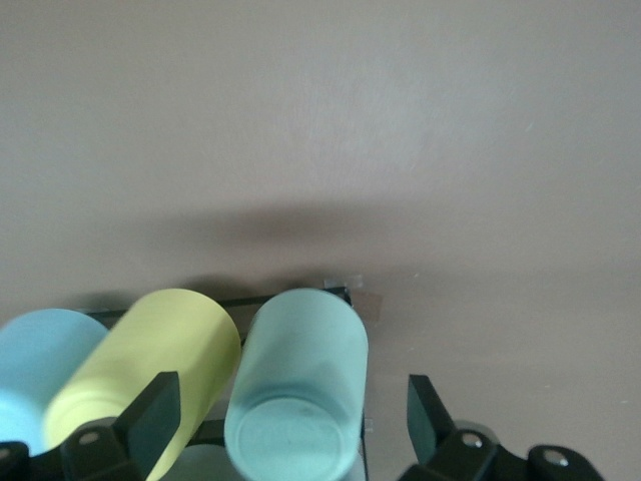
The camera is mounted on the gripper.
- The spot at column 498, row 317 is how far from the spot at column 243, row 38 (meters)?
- Around 0.292 meters.
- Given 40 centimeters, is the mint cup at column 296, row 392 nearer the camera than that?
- Yep.
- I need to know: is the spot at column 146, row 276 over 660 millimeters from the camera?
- Nope.
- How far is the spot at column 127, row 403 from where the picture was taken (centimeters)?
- Around 16.2 centimeters.
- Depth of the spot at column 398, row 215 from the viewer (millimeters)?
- Around 302 millimeters.
